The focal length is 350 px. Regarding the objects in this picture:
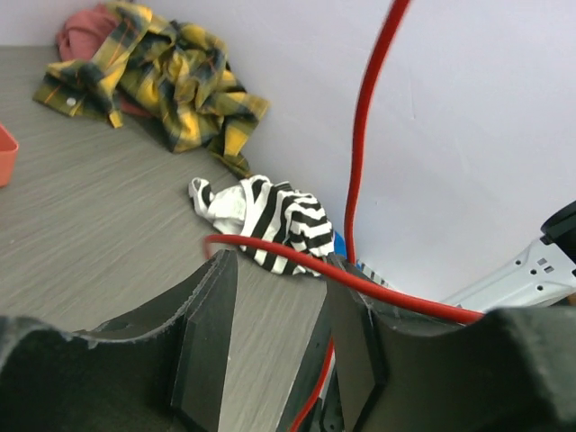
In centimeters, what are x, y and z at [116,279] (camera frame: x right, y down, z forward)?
(-21.0, 7.5, 42.9)

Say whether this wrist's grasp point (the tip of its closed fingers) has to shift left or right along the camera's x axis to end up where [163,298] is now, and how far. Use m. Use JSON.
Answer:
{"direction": "left", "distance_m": 0.029}

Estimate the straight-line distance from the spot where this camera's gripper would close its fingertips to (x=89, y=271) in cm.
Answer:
35.7

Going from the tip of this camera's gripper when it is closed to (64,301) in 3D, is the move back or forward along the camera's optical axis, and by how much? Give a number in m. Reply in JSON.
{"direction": "forward", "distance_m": 0.227}

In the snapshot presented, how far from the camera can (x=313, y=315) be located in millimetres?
597

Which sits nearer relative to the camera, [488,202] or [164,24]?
[164,24]

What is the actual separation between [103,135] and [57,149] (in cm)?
9.0

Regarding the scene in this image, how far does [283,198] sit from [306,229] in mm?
63

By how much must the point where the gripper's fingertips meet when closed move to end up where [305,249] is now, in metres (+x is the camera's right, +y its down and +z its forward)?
(0.031, 0.034, 0.437)

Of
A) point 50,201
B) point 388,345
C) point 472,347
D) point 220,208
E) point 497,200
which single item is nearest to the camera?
point 472,347

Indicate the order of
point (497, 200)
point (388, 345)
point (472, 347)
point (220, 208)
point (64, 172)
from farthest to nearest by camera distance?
point (497, 200), point (220, 208), point (64, 172), point (388, 345), point (472, 347)

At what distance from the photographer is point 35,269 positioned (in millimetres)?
381

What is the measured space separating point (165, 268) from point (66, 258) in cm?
11.9

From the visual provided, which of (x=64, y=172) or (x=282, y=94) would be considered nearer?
(x=64, y=172)

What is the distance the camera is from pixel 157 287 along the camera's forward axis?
0.455m

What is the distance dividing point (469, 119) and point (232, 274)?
61.9 centimetres

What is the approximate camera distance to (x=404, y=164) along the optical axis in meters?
0.688

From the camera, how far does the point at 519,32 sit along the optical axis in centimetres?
54.8

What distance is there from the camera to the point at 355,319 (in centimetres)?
9.3

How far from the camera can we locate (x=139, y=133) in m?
0.647

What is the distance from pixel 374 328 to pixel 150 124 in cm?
70.2

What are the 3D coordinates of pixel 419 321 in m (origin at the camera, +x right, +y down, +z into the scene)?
(0.028, 0.022, 0.075)

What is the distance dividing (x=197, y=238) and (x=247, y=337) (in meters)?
0.173

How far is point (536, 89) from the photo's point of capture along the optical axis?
57.1 cm

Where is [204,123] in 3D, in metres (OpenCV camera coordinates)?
(-0.162, -0.181, 0.679)

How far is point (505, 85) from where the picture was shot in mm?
582

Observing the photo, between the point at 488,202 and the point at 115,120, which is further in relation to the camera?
the point at 488,202
